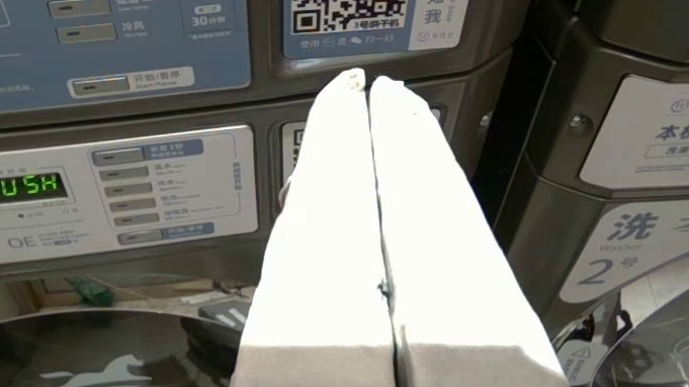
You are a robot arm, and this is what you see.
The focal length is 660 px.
From where the picture was taken, pixel x=667, y=40 is about 41.4 centimeters away.
Depth-wise, of pixel x=145, y=65 and pixel x=86, y=286, the nearer is pixel x=145, y=65.
The distance of pixel x=216, y=313 from pixel x=637, y=40 is about 38.6 centimeters.
Comparing pixel x=44, y=297 with pixel x=637, y=40, the object at greater depth is pixel x=44, y=297.
From the look of it, pixel x=252, y=120 is 38.7 centimeters from the camera.
The distance separating pixel x=252, y=120 and pixel x=44, y=297 is roughly 24.9 centimeters.
